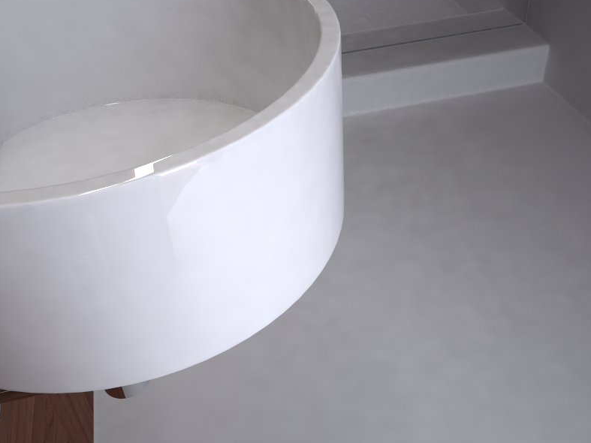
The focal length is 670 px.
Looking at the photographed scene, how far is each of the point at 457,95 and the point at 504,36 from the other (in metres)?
0.25

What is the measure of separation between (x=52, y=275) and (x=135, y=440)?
0.94 m

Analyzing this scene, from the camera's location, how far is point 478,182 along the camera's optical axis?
179cm

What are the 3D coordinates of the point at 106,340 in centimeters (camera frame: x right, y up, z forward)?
(-12, -8, 44)

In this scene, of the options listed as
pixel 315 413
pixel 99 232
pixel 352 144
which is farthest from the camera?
pixel 352 144

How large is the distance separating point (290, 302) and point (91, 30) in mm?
390

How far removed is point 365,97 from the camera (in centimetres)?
208

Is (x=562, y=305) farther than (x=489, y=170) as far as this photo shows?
No

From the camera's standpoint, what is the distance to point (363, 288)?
1.51 metres

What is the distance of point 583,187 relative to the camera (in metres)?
1.74

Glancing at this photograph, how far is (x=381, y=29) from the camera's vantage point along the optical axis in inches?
83.7

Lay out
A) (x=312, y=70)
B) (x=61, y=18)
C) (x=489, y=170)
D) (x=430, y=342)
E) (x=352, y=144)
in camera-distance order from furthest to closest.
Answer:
1. (x=352, y=144)
2. (x=489, y=170)
3. (x=430, y=342)
4. (x=61, y=18)
5. (x=312, y=70)

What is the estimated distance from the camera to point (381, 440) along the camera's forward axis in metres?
1.20

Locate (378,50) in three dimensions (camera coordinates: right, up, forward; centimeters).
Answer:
(27, 55, 215)

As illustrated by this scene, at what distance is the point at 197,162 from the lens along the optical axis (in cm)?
39

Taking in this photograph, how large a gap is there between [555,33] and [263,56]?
5.51 ft

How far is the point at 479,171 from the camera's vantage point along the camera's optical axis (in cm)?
183

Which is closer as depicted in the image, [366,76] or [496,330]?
[496,330]

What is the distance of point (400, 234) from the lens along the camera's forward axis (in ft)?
5.39

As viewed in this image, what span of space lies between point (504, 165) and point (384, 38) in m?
0.60

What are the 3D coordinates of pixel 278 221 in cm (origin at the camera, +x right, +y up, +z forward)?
(-1, 0, 46)

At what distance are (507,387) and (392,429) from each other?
0.80 feet

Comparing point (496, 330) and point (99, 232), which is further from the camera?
point (496, 330)
